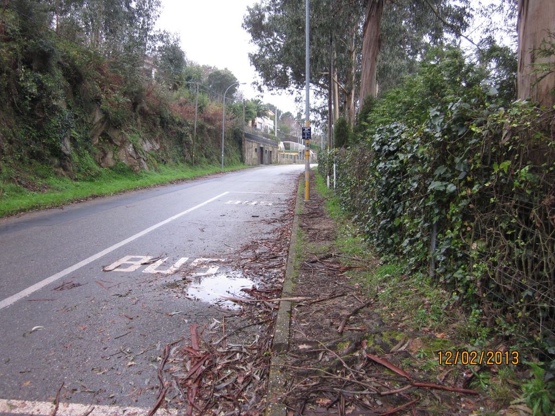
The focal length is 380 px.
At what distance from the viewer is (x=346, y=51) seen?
79.0 ft

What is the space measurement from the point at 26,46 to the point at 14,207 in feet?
26.2

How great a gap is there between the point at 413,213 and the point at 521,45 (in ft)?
6.89

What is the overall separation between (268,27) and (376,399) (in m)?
27.2

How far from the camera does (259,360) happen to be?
3.23 meters

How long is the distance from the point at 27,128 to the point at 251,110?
166 ft

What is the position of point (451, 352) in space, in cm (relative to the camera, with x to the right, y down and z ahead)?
(138, 115, 299)

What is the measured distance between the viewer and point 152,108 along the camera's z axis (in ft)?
85.9

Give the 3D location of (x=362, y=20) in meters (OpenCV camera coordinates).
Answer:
(4.64, -10.25, 20.64)

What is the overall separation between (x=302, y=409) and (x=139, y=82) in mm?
24573

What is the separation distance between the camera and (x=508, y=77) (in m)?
7.86

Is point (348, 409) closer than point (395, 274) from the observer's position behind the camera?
Yes

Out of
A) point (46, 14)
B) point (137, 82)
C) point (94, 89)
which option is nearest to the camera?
point (46, 14)

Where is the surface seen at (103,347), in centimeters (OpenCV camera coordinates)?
(-156, 125, 338)

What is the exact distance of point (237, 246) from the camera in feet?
23.4

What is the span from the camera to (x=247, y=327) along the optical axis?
386 centimetres

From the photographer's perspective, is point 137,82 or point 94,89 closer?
point 94,89

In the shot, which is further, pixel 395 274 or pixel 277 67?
pixel 277 67

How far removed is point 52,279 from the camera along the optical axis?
16.4 ft

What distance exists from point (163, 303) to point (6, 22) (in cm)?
1496

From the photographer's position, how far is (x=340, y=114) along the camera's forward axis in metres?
32.1

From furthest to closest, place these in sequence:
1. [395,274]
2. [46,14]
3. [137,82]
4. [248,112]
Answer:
[248,112], [137,82], [46,14], [395,274]

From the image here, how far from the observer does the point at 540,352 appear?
8.50 ft
